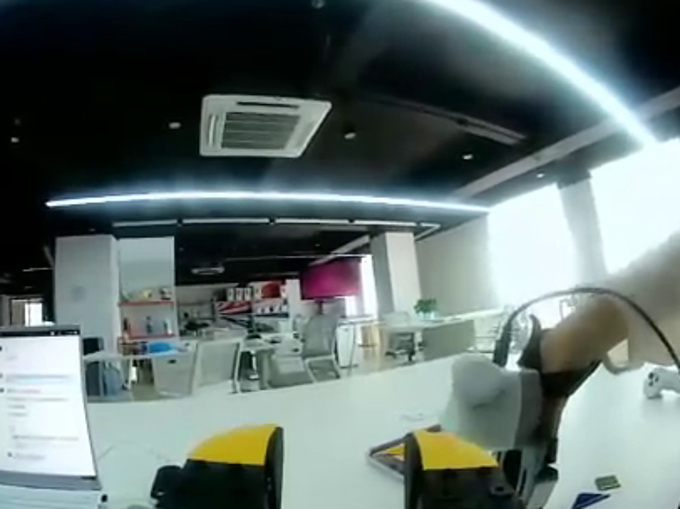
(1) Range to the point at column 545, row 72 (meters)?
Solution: 2.353 m
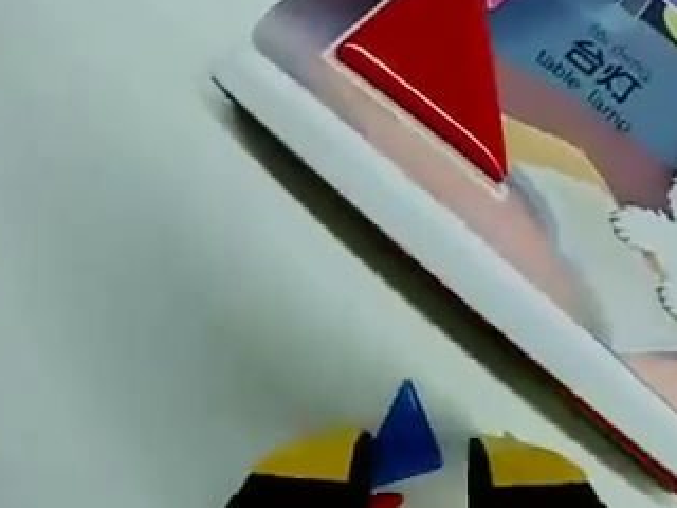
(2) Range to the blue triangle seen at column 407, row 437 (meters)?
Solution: 0.123 m
